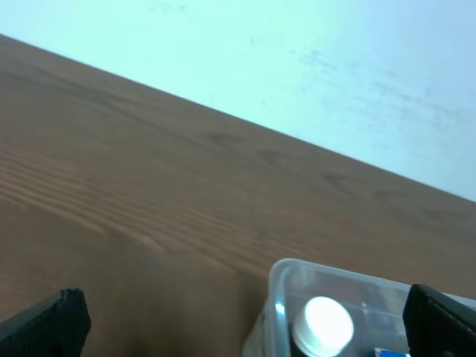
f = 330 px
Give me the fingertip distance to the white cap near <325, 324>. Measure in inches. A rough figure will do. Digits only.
4
